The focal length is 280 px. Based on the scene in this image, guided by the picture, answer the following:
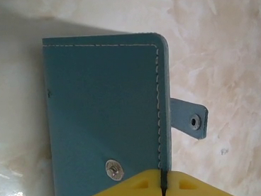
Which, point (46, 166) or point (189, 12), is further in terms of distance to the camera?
point (189, 12)

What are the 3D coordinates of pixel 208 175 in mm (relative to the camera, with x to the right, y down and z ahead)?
(78, 77, 275)

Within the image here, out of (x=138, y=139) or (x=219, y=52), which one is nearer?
(x=138, y=139)

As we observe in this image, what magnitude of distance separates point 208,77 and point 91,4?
132 mm

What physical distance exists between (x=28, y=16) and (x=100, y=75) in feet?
0.191

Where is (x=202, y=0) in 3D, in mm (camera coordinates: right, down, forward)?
(60, -81, 224)

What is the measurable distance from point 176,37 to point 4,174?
14.4 cm

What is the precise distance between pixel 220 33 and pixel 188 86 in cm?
6.5

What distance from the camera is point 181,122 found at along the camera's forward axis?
15.8 cm

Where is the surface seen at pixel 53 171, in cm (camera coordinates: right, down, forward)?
(-4.0, 3.9, 15.5)

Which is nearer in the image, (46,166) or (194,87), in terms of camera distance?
(46,166)

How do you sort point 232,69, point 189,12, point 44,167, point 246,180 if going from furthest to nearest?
point 246,180, point 232,69, point 189,12, point 44,167

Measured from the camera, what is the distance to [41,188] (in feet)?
0.530

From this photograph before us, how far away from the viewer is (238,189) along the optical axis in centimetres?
32.7

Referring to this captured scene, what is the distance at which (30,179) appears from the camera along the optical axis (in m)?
0.157

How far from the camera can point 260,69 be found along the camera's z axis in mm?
316

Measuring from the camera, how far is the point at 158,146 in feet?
0.313

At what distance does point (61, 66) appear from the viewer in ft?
0.422

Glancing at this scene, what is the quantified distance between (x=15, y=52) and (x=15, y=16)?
0.017 metres

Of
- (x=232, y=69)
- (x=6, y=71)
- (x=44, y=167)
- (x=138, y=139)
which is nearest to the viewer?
(x=138, y=139)

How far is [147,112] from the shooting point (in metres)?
0.095

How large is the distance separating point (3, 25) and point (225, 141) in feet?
0.766

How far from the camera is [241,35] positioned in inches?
10.82
